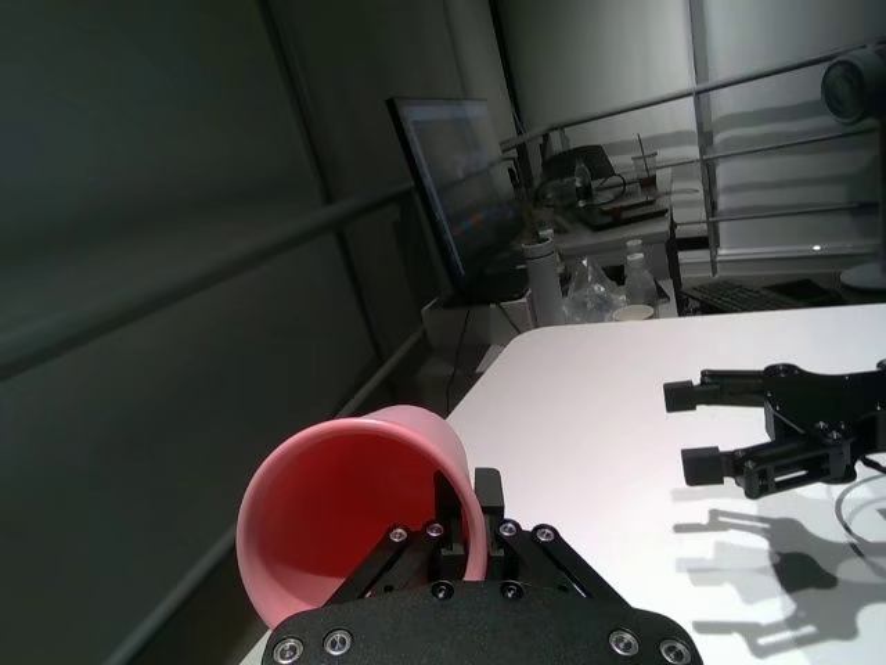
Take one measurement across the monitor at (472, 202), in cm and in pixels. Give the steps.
Physical size ≈ 36.9 cm
Endpoints: (436, 100), (492, 258)
Size in pixels = √((492 − 436)² + (258 − 100)²) = 168 px
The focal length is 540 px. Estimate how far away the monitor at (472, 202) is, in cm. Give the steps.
Depth = focal length × physical size ÷ size in pixels = 540 × 36.9 ÷ 168 = 118.6 cm
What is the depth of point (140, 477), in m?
0.82
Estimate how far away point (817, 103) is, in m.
2.59
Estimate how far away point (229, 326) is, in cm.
102.5
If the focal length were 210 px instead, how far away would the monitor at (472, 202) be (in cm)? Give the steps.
Depth = focal length × physical size ÷ size in pixels = 210 × 36.9 ÷ 168 = 46.1 cm
